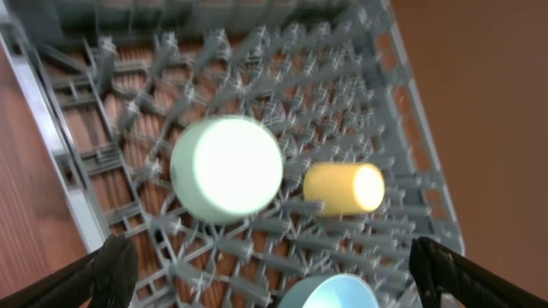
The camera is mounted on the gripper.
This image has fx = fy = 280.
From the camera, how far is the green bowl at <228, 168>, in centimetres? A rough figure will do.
Approximately 26 centimetres.
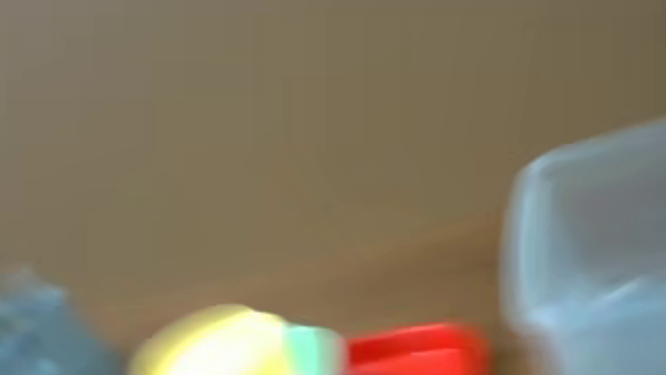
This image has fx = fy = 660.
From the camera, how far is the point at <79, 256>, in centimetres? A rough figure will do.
Approximately 75 centimetres.
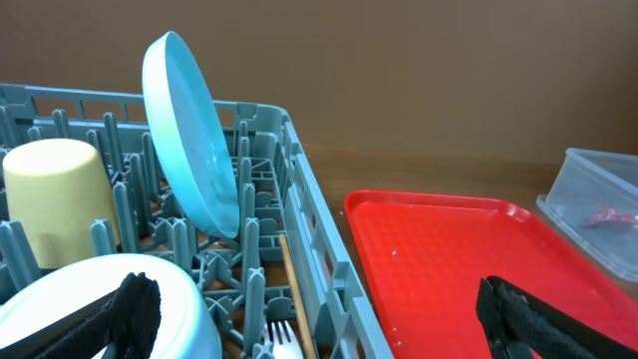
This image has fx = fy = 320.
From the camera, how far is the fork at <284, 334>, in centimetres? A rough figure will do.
Approximately 24 centimetres.
